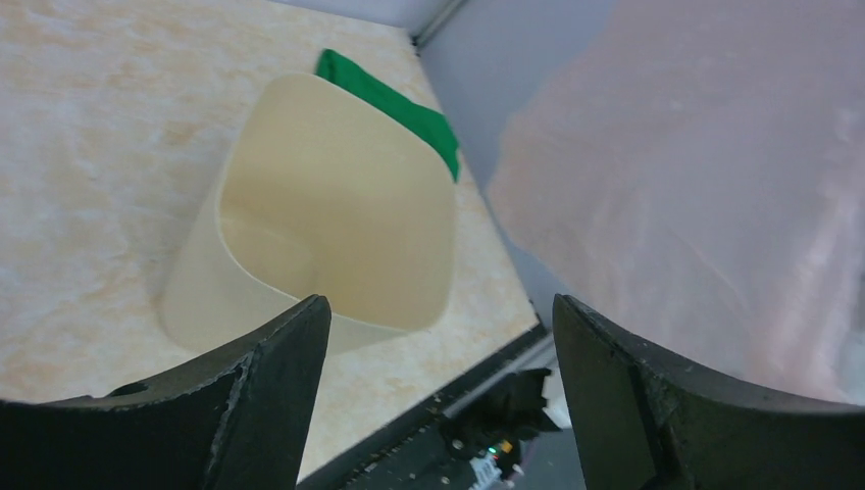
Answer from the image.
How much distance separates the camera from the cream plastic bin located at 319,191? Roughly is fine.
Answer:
52 cm.
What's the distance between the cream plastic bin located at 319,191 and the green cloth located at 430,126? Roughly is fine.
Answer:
40 cm.
